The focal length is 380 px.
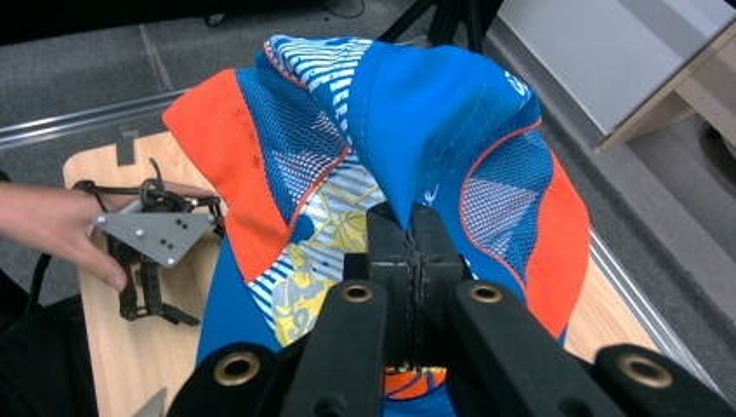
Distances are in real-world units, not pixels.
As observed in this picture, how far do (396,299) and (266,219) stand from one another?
79 mm

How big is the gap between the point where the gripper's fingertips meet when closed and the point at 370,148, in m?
0.027

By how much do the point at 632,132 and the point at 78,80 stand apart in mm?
2012

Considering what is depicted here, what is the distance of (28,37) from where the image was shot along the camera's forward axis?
1245 mm

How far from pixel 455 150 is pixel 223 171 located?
0.093 meters

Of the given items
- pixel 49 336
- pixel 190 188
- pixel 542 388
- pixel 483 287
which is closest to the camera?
pixel 542 388

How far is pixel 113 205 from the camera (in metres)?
0.351

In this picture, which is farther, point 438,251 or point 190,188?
point 190,188

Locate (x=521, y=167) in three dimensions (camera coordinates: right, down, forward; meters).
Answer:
(0.059, -0.016, 0.143)

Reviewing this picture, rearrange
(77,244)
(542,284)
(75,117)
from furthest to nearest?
(75,117) → (77,244) → (542,284)

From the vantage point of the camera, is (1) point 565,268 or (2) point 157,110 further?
(2) point 157,110

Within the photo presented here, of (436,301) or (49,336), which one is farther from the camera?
(49,336)

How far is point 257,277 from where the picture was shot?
0.141 metres

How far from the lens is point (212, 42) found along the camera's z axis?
4.757 ft

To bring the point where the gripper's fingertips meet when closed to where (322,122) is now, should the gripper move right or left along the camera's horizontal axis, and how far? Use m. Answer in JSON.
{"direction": "left", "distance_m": 0.025}

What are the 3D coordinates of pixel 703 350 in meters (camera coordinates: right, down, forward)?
(1.033, 0.430, 1.146)

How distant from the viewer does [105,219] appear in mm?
286

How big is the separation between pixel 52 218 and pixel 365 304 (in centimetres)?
38.6

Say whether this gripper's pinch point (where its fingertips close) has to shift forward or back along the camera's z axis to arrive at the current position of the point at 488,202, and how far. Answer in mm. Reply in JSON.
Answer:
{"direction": "forward", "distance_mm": 28}

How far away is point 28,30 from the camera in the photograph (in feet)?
3.946

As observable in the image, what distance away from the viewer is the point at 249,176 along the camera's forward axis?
0.151m

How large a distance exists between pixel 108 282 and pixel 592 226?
140.5cm

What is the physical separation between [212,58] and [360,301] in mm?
1576

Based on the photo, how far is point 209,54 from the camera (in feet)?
4.655

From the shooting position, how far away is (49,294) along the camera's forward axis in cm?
100.9

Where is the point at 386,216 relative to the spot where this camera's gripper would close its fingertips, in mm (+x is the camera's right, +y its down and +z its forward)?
(-3, -6, 0)

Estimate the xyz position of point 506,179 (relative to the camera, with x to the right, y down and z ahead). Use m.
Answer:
(0.053, -0.011, 0.142)
